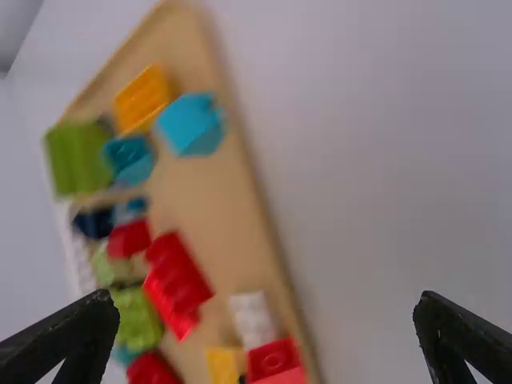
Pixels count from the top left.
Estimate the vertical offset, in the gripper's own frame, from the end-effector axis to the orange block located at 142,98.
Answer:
up by 3.7 centimeters
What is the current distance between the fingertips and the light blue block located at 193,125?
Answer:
13.6 centimeters
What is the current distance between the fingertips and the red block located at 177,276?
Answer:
16.8 centimeters
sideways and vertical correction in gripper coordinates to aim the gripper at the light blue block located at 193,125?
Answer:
left by 4.4 centimeters; up by 2.6 centimeters
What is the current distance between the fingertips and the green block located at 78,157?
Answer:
22.9 centimeters
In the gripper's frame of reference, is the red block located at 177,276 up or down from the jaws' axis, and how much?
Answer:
down by 9.3 centimeters
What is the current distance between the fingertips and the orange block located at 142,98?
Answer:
18.9 centimeters
